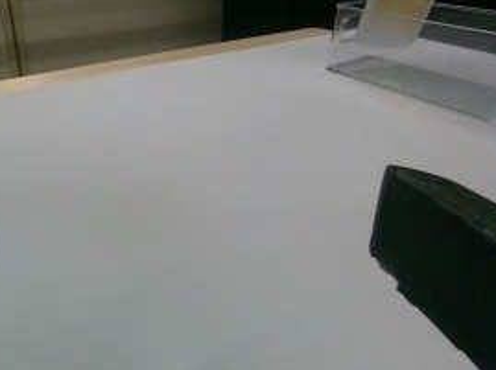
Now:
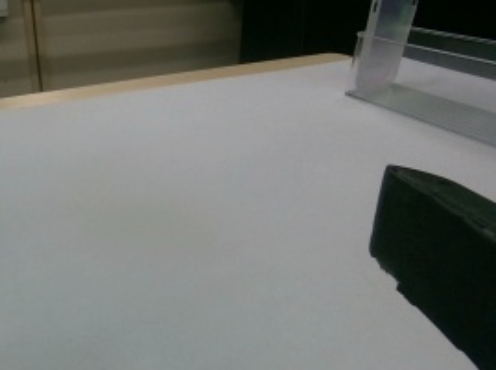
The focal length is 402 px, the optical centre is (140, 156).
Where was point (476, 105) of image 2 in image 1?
[460, 76]
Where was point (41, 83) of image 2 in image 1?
[20, 69]
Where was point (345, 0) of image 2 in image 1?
out of view
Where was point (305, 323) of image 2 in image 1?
[286, 315]
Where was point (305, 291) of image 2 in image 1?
[286, 281]
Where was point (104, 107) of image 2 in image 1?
[77, 92]
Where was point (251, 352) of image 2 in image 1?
[229, 351]
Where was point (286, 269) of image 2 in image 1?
[267, 258]
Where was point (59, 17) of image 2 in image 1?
[36, 0]
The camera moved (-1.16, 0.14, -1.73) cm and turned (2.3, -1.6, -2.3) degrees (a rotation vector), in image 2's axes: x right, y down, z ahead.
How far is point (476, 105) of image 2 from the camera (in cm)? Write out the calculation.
Same point in image 1: (460, 76)
Lens distortion: small
With the camera's turn undone = (460, 76) rotated by (-2.3, 1.6, 2.3) degrees = (479, 104)
Shift in x = 479 - 476 = 3 px, too small to triangulate
Depth: about 36.6 cm
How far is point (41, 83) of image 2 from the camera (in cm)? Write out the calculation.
Same point in image 1: (20, 69)
Lens distortion: small
With the camera's turn undone = (20, 69) rotated by (-2.3, 1.6, 2.3) degrees = (36, 82)
Shift in x = 36 - 41 = -5 px, too small to triangulate
Depth: about 155.3 cm
